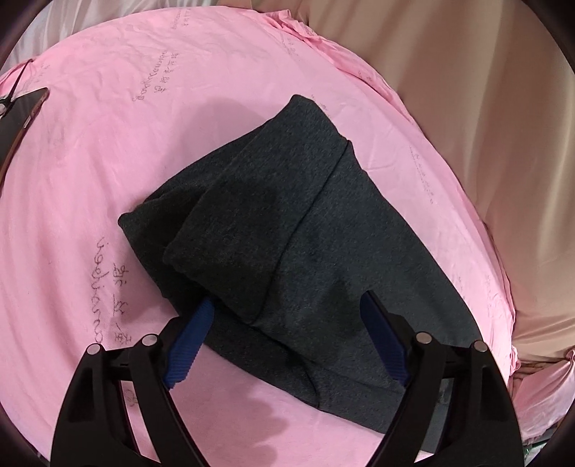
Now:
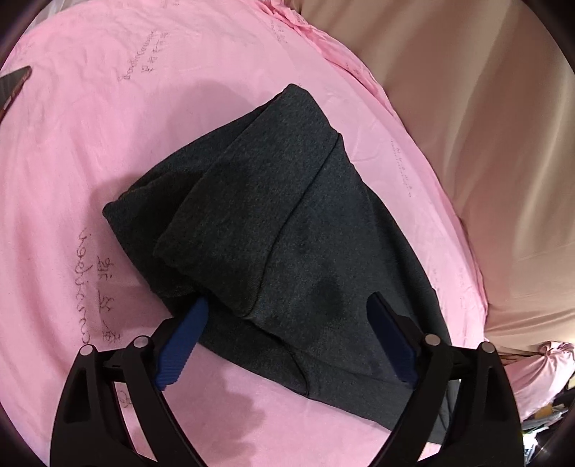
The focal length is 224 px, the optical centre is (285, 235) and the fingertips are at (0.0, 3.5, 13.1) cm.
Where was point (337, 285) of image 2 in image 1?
[351, 294]
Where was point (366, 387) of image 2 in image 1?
[381, 400]
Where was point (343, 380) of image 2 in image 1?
[357, 392]
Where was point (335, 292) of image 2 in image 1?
[348, 301]
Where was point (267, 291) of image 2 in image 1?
[275, 298]
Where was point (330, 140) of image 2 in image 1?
[338, 148]
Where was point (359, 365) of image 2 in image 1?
[374, 377]
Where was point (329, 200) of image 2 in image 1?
[341, 208]
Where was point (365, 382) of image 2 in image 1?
[381, 394]
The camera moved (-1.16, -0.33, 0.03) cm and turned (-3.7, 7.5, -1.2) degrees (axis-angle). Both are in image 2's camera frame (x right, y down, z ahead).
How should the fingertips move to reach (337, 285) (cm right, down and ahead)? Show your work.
In image 1: (351, 294)
Lens distortion: small
With the camera's turn undone = (351, 294) rotated by (3.7, -7.5, 1.2) degrees = (318, 278)
Parallax in x = 318 − 337 = -19 px
Pixels from centre = 318 − 285 = 33 px
Depth = (focal length × move right − pixels from centre × move ahead) / parallax = (224 × (-1.16) − 33 × 0.03) / (-19) = (-259.84 − 0.99) / (-19) = -260.83 / (-19) = 13.7 cm
Right of the camera ≈ 3.4 cm
Down from the camera ≈ 3.2 cm
Offset = (right, down, depth) − fingertips = (3.4, 3.2, 13.7) − (0.0, 3.5, 13.1) = (3.4, -0.3, 0.6) cm
Between the fingers? maybe
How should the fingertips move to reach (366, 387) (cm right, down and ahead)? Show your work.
In image 1: (381, 400)
Lens distortion: too large to triangulate
Depth ≈ 14.5 cm
Right of the camera ≈ 6.8 cm
Down from the camera ≈ 12.7 cm
Offset = (right, down, depth) − fingertips = (6.8, 12.7, 14.5) − (0.0, 3.5, 13.1) = (6.8, 9.2, 1.4) cm
Between the fingers? no
